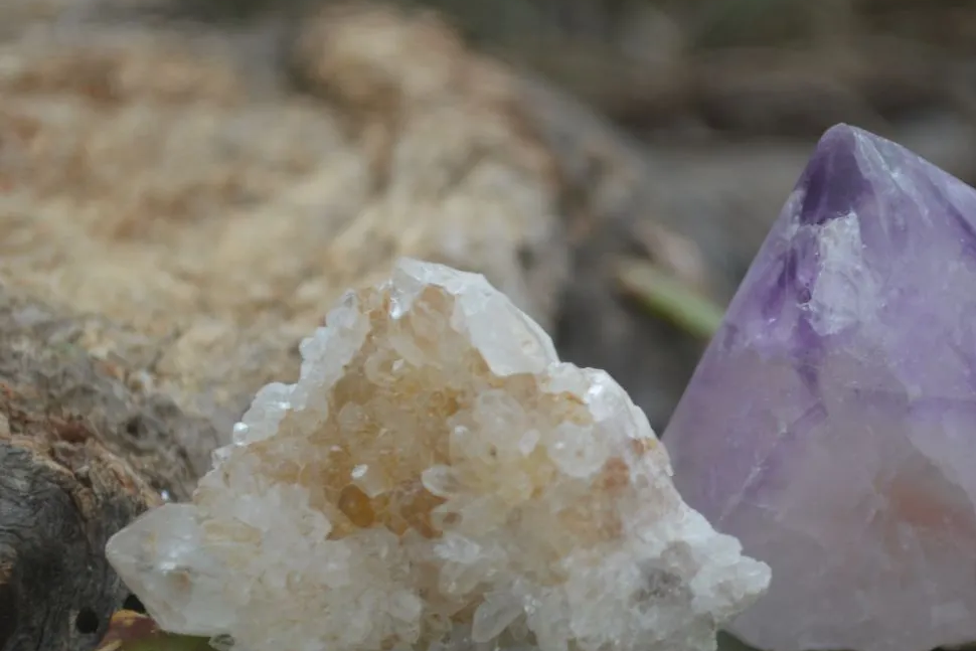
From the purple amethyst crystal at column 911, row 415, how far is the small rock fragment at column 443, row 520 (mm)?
53 mm
